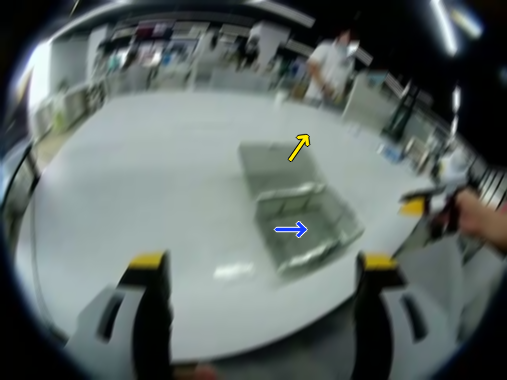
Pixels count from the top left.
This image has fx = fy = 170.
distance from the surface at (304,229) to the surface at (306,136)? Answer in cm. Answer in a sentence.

The surface at (306,136) lies at a distance from the surface at (304,229) of about 46.0 centimeters.

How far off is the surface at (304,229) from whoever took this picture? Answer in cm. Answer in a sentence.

In this image, the depth of the surface at (304,229) is roughly 28.8 centimeters.

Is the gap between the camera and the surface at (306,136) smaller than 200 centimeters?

Yep.

